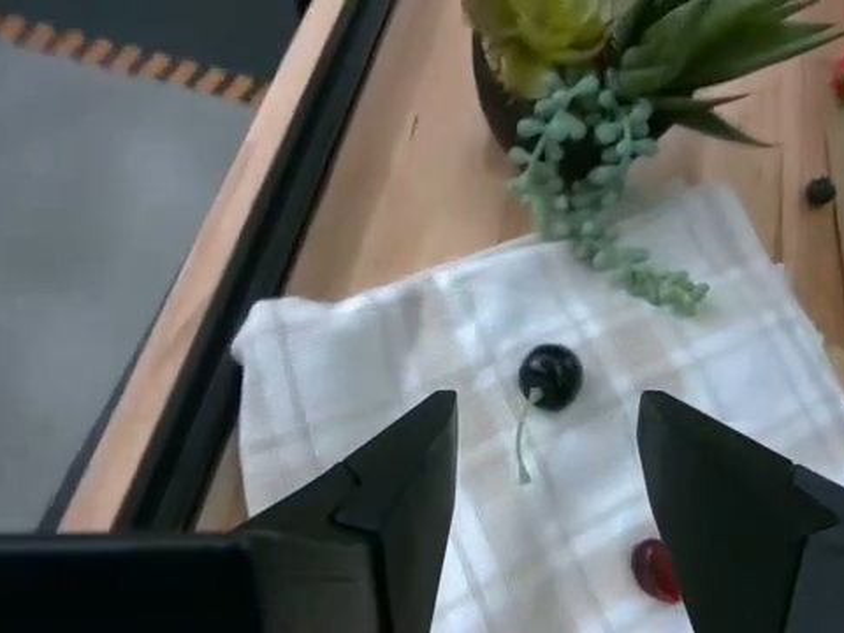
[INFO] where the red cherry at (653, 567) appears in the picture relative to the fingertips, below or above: below
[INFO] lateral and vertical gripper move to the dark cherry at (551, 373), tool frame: 6 millimetres right / 35 millimetres down
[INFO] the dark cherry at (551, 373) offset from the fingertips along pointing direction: 95 millimetres
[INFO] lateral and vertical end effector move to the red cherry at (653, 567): 41 millimetres right / 93 millimetres down
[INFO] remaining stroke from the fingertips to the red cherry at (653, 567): 60 millimetres
